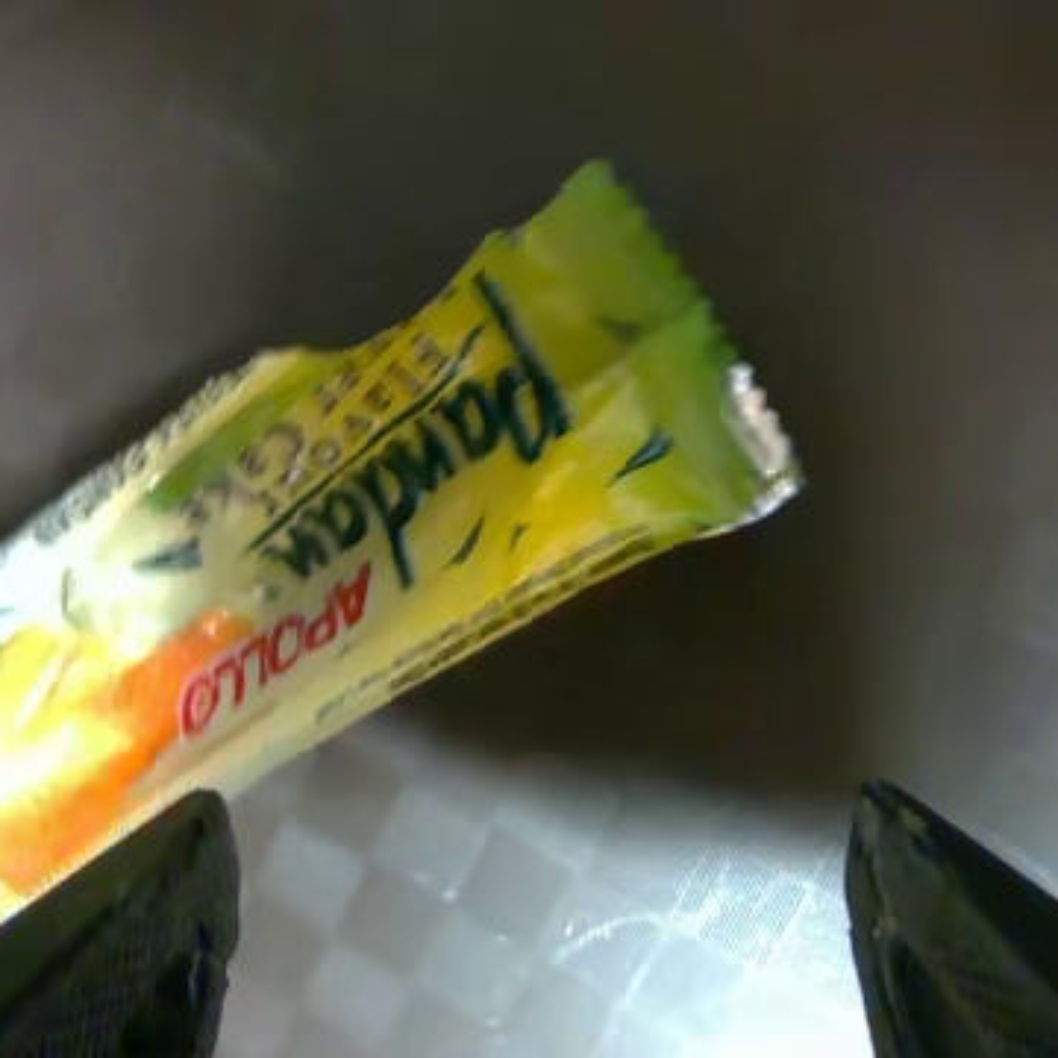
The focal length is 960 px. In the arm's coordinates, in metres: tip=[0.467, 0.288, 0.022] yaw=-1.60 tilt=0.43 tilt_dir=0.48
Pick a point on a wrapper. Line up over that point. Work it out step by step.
Wrapper: pixel (386, 495)
Where the gripper would land: (568, 790)
Gap right in the picture ≈ -0.016 m
Gap up in the picture ≈ 0.038 m
Picture right, in the arm's axes = (cos(yaw), sin(yaw)) = (cos(-1.60), sin(-1.60)) = (-0.029, -1.000)
Picture up, in the arm's axes = (-sin(yaw), cos(yaw)) = (1.000, -0.029)
Move = gap right × picture right + gap up × picture up = -0.016 × (-0.029, -1.000) + 0.038 × (1.000, -0.029) = (0.038, 0.015) m
New position = tip + move = (0.467, 0.288) + (0.038, 0.015) = (0.505, 0.303) m
Length of the move = √(0.038² + 0.015²) = 0.041 m
Lined up before the move (within 0.02 m)? 0.041 ≥ 0.02, so no
